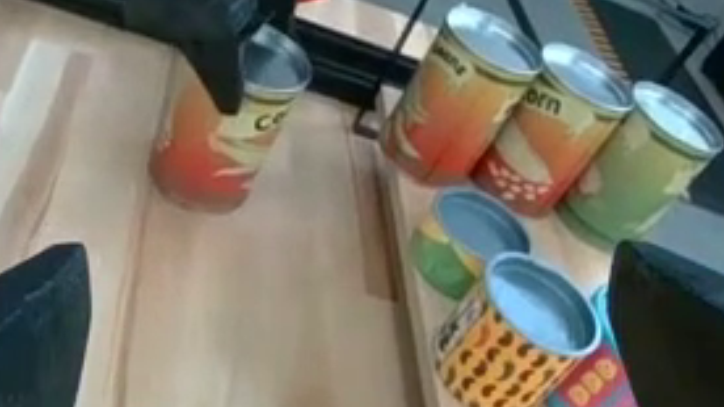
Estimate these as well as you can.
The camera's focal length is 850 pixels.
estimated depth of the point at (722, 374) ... 3.5in.
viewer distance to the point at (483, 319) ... 16.6in.
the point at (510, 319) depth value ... 16.2in.
